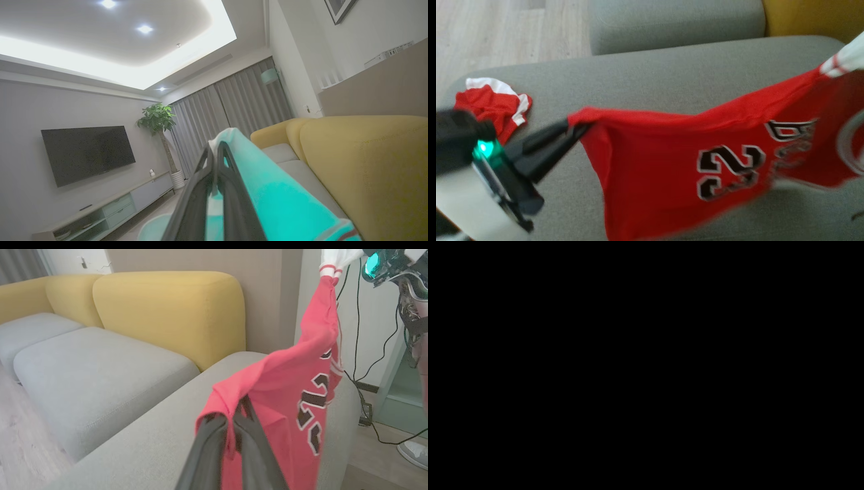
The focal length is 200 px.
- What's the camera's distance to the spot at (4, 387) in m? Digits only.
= 1.66
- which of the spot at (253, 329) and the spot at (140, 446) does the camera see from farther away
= spot at (253, 329)
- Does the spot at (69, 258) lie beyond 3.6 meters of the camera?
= nope
